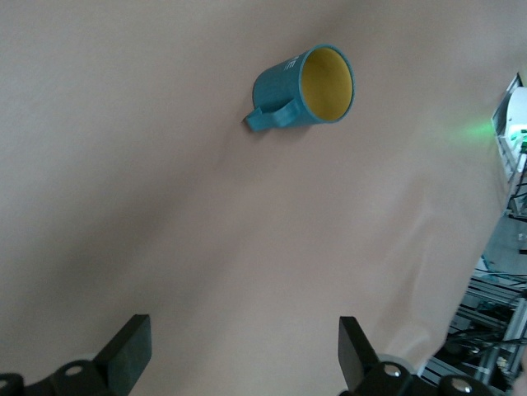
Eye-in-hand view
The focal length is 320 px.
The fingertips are 21 centimeters off the work surface.
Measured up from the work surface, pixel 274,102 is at 5 centimeters.
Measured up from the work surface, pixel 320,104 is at 6 centimeters.
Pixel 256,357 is 0 centimeters above the work surface.
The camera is 35 centimeters above the work surface.
